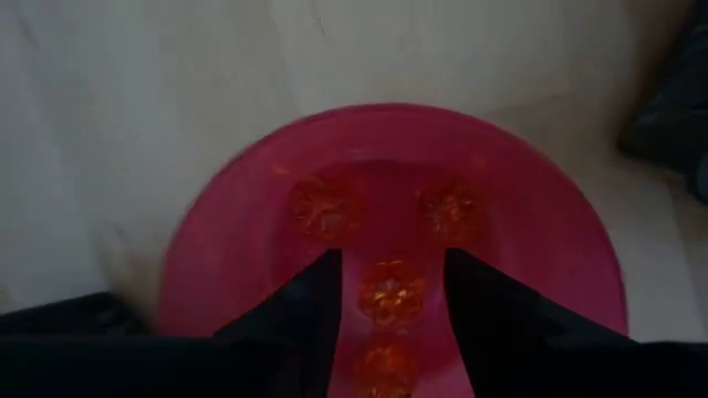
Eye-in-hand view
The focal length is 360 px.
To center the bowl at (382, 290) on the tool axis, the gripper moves 0mm to the left and 21mm down.
